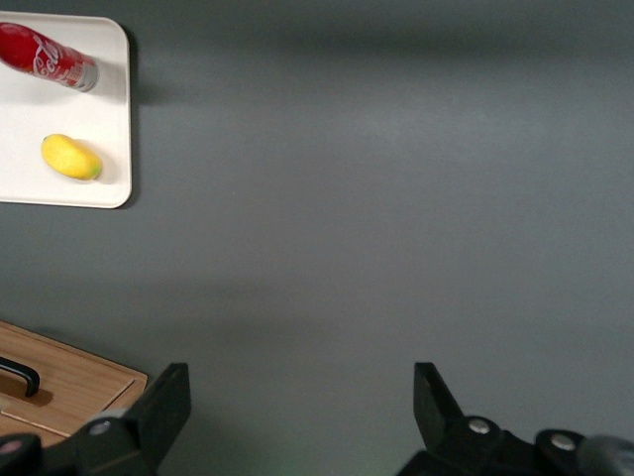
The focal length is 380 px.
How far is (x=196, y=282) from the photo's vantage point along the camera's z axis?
1.934 ft

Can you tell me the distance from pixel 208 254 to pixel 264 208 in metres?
0.11

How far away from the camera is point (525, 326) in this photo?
1.950 feet

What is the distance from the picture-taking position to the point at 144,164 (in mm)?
562

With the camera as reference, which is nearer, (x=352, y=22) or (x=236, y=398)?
(x=352, y=22)

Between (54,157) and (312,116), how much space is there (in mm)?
361

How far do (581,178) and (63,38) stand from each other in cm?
77.3

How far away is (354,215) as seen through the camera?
57.2 centimetres

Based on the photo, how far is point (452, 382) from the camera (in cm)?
61.0

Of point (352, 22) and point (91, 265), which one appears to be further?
point (91, 265)

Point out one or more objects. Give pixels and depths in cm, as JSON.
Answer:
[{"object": "tray", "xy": [31, 110], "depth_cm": 55.2}]

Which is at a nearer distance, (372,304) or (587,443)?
(587,443)

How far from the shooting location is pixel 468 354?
60.3cm

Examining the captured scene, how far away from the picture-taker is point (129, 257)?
0.58 metres

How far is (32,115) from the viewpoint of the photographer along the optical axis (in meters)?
0.55

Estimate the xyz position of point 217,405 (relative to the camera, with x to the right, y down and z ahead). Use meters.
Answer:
(-0.170, 0.272, 0.621)

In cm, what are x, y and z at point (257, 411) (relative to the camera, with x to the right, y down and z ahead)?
(-10.5, 28.2, 62.2)

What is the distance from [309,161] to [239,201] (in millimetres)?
121
